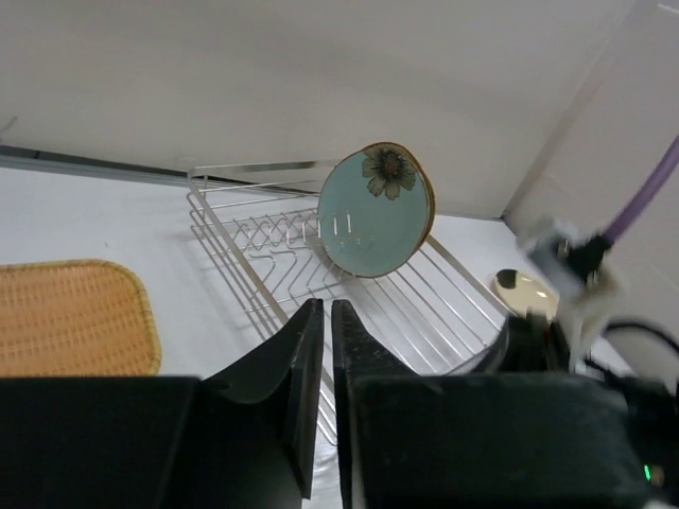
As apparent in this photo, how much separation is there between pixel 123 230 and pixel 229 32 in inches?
12.65

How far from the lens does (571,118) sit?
0.932 metres

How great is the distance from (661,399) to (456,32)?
678 millimetres

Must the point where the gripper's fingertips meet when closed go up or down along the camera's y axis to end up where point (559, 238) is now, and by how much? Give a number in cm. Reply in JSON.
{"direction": "up", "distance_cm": 2.8}

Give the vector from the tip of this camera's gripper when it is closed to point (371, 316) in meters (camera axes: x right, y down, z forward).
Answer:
(0.050, 0.067, 0.472)

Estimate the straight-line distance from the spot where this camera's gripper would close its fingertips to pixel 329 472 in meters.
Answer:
0.346

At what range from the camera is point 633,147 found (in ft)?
2.685

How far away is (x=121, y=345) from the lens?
1.405 feet

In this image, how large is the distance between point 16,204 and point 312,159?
1.519 feet

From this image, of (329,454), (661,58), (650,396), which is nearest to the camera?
(650,396)

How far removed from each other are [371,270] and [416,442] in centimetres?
58.9

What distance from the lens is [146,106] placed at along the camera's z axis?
627 mm

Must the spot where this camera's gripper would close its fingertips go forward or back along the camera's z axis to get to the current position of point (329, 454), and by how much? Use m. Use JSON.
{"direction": "forward", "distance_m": 0.294}

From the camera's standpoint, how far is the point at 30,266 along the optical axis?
0.451m

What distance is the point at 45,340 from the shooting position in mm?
405

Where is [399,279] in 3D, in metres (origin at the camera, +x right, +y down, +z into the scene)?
(0.098, 0.032, 0.714)

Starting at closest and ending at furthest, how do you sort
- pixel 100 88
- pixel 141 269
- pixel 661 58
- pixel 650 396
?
pixel 650 396
pixel 141 269
pixel 100 88
pixel 661 58

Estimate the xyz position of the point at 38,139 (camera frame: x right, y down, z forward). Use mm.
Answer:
(-451, -180, 609)

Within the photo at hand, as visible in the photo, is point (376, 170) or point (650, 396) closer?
point (650, 396)

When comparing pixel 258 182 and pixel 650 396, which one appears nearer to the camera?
pixel 650 396

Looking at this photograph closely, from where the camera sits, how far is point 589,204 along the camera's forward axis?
2.957 ft

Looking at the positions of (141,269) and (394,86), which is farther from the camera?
(394,86)

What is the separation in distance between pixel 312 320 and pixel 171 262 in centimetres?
49.2

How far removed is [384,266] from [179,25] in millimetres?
441

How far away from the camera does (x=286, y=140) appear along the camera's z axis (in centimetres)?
74.5

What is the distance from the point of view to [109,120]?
0.623m

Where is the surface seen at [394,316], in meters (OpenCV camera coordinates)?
(0.079, 0.086, 0.639)
